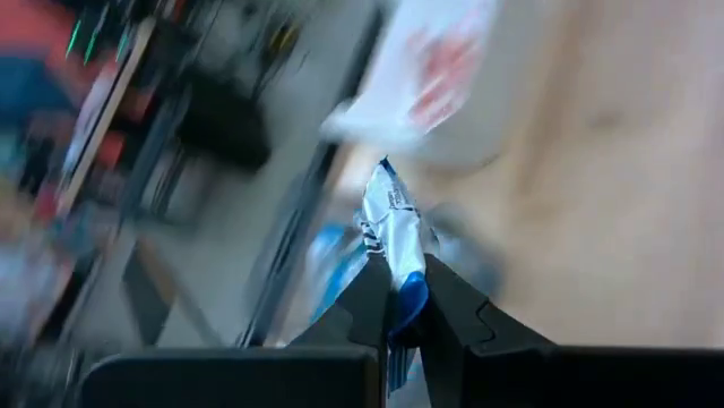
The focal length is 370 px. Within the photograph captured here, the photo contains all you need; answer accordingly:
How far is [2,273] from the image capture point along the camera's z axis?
3519mm

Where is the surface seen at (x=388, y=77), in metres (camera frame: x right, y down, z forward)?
(0.024, -0.131, 0.369)

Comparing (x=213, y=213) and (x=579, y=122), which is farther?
(x=213, y=213)

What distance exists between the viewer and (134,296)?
316.3 centimetres

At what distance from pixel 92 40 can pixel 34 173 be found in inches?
47.84

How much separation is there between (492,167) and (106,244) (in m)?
4.691

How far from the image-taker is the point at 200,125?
217.4 cm

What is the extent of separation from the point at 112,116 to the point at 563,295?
2822mm

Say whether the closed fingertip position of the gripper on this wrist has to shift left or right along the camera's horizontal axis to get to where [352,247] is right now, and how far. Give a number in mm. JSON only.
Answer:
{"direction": "left", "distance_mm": 22}

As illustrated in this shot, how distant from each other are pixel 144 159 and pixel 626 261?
287.4 cm

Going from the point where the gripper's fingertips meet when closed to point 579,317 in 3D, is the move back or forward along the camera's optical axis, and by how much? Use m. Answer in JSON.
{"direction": "forward", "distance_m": 0.114}

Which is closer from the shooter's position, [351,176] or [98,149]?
[351,176]

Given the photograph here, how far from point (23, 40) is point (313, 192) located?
3183 millimetres

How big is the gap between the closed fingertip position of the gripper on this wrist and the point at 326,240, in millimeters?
253

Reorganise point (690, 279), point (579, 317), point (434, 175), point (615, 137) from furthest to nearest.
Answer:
1. point (434, 175)
2. point (615, 137)
3. point (579, 317)
4. point (690, 279)

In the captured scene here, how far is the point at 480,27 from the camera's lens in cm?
24.6

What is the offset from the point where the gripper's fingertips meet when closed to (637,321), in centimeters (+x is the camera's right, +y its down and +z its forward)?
(14.3, 4.5, 9.4)

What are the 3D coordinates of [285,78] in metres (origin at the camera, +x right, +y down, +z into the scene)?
(-0.580, -0.937, 2.668)

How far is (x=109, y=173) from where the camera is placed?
2.581 metres

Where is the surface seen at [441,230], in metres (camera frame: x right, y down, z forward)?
(0.065, 0.020, 0.311)

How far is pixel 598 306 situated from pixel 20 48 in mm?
3441

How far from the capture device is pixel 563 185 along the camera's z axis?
0.256 metres

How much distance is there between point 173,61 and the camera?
8.344 ft

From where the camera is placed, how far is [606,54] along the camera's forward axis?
0.266 metres

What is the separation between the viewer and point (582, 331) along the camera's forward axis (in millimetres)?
220

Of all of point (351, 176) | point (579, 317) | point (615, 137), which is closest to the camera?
point (579, 317)
